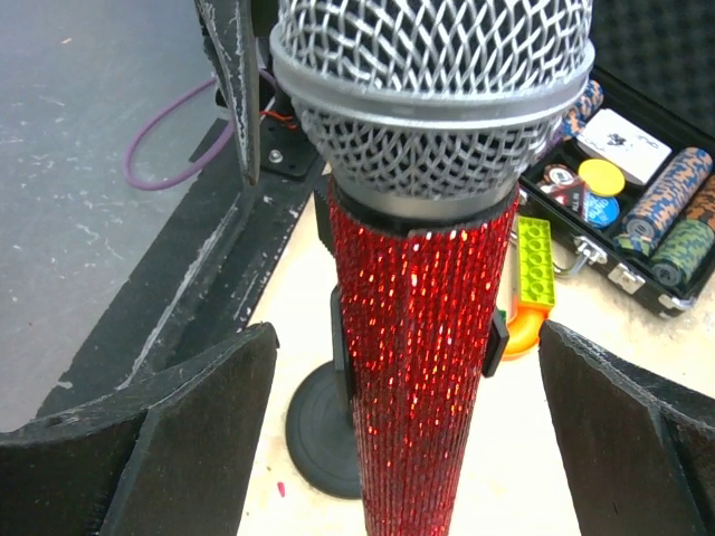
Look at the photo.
> How much farther into the scene does the spot at (600, 412) lie than the spot at (578, 85)? (Unit: cm) Answer in a sentence.
Relative to the camera, the spot at (600, 412) is deeper than the spot at (578, 85) by 3 centimetres.
> How much farther into the scene does the spot at (272, 158) lie than the spot at (704, 451)? (Unit: cm) Answer in a sentence.
Relative to the camera, the spot at (272, 158) is deeper than the spot at (704, 451) by 45 centimetres.
> How much farther into the scene does the spot at (627, 76) lie than the spot at (361, 373)? (Unit: cm) Answer in a sentence.
Relative to the camera, the spot at (627, 76) is deeper than the spot at (361, 373) by 42 centimetres.
> What's the depth to the open black foam-lined case near (709, 67)? (Unit: cm) Answer in a sentence.
The distance from the camera to the open black foam-lined case near (709, 67) is 48 centimetres.
